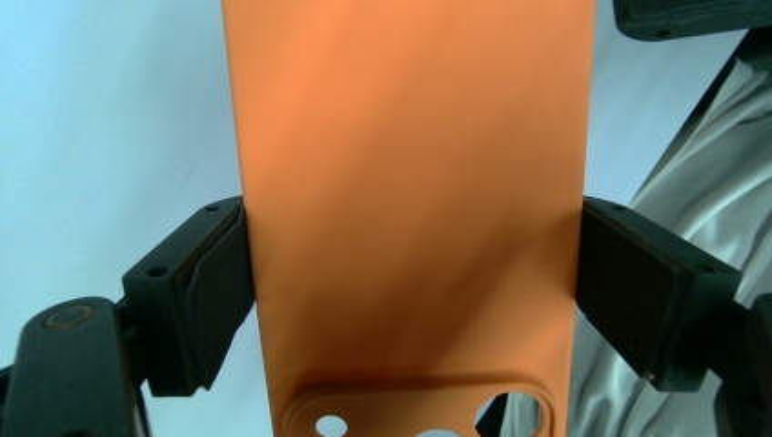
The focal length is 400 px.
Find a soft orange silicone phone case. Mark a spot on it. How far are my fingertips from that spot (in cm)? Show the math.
Where the fingertips would meet: pixel (421, 241), depth ≈ 11.2 cm
Soft orange silicone phone case: pixel (410, 99), depth ≈ 7.5 cm
Ahead = object depth - fingertip depth = 7.5 - 11.2 = -3.7 cm
Right of the fingertips ≈ -0.6 cm
Down from the fingertips ≈ -2.9 cm
Total distance = √(ahead² + right² + down²) = √((-3.7)² + (-0.6)² + (-2.9)²) = 4.7 cm
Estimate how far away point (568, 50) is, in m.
0.074
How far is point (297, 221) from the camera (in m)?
0.080
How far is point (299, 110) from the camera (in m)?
0.075
